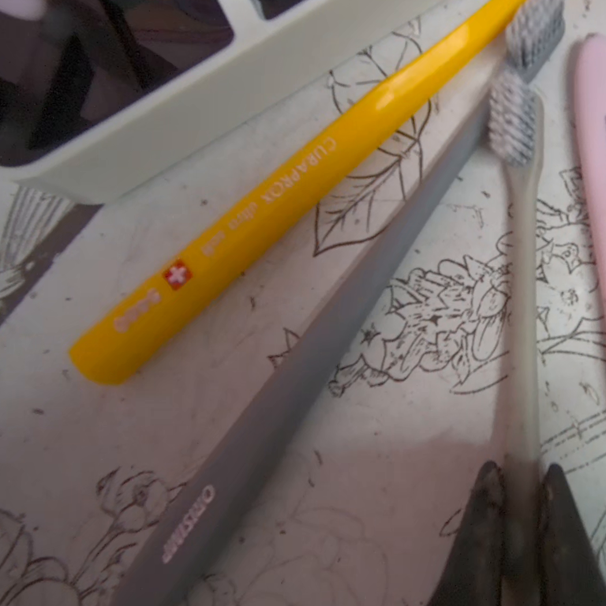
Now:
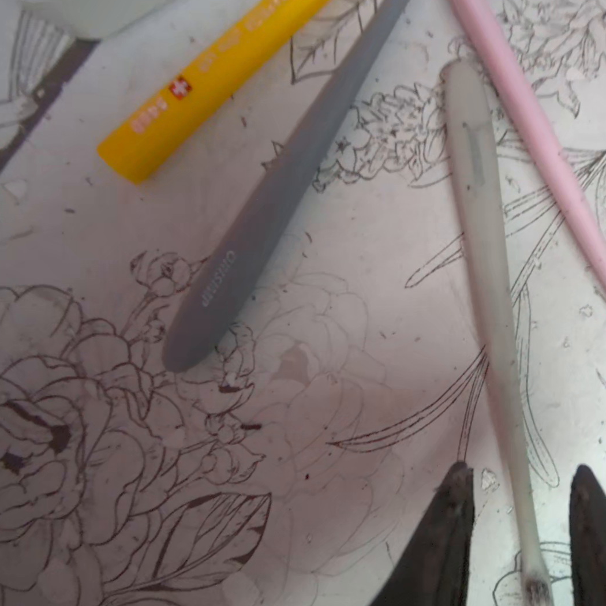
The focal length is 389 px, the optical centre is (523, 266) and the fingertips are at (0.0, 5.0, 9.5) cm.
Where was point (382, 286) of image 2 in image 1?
[410, 532]
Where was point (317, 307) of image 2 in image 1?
[321, 559]
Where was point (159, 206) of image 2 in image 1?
[141, 409]
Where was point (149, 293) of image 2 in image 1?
[115, 526]
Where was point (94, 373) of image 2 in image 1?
out of view
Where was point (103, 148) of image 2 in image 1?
[76, 350]
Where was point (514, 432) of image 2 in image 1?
out of view
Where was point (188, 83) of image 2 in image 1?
[187, 269]
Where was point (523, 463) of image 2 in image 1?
out of view
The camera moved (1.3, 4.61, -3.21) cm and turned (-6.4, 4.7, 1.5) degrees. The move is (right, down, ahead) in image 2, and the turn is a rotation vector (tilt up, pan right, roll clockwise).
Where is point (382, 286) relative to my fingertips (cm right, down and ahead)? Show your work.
Match in image 1: (410, 532)
Lens distortion: small
Corrected for the turn = (410, 532) rotated by (6.4, -4.7, -1.5) degrees = (390, 481)
Parallax in y = 481 − 286 = 195 px
Pixels from centre = 481 − 266 = 215 px
Depth = (focal length × move down − pixels from centre × move ahead) / parallax = (389 × 4.61 − 215 × (-3.21)) / 195 = (1793.29 − (-690.15)) / 195 = 2483.44 / 195 = 12.7 cm
Right of the camera = (x − centre x) × depth / focal length = (382 − 523) × 12.7 / 389 = -4.6 cm
Down from the camera = (y − centre y) × depth / focal length = (286 − 266) × 12.7 / 389 = 0.7 cm
Offset = (right, down, depth) − fingertips = (-4.6, 0.7, 12.7) − (0.0, 5.0, 9.5) = (-4.6, -4.3, 3.2) cm
If I closed now, would that point be between the fingertips? no
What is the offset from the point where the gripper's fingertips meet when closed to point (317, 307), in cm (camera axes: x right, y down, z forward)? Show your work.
Match in image 1: (321, 559)
Lens distortion: small
Corrected for the turn = (321, 559) rotated by (6.4, -4.7, -1.5) degrees = (303, 512)
Parallax in y = 512 − 307 = 205 px
Pixels from centre = 512 − 266 = 246 px
Depth = (focal length × move down − pixels from centre × move ahead) / parallax = (389 × 4.61 − 246 × (-3.21)) / 205 = (1793.29 − (-789.66)) / 205 = 2582.95 / 205 = 12.6 cm
Right of the camera = (x − centre x) × depth / focal length = (317 − 523) × 12.6 / 389 = -6.7 cm
Down from the camera = (y − centre y) × depth / focal length = (307 − 266) × 12.6 / 389 = 1.3 cm
Offset = (right, down, depth) − fingertips = (-6.7, 1.3, 12.6) − (0.0, 5.0, 9.5) = (-6.7, -3.7, 3.1) cm
If I closed now, would that point be between the fingertips? no
